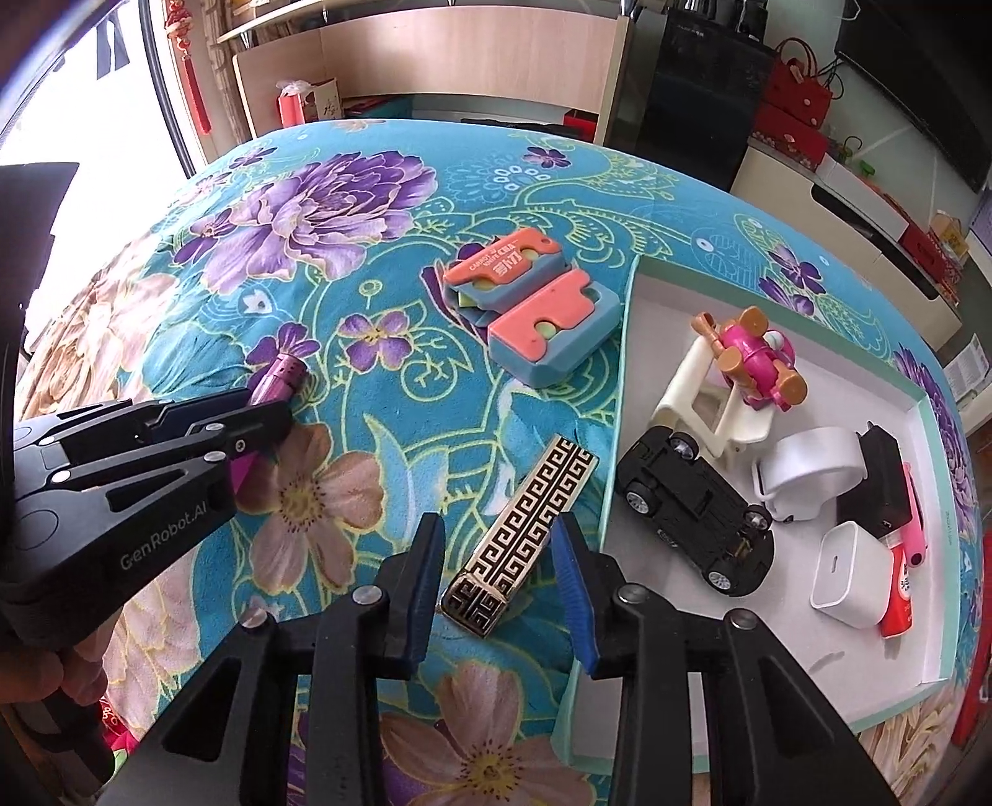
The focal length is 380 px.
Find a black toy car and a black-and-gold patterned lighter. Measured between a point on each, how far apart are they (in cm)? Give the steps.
Black toy car: at (698, 509), depth ≈ 12.0 cm
Black-and-gold patterned lighter: at (527, 527), depth ≈ 12.9 cm
Difference across the image ≈ 6.2 cm
Depth difference = 12.9 - 12.0 = 0.9 cm
Distance = √(difference across the image² + depth difference²) = √(6.2² + 0.9²) = 6.3 cm
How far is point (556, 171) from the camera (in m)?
0.266
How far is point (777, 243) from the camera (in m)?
0.249
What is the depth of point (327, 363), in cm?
17.3
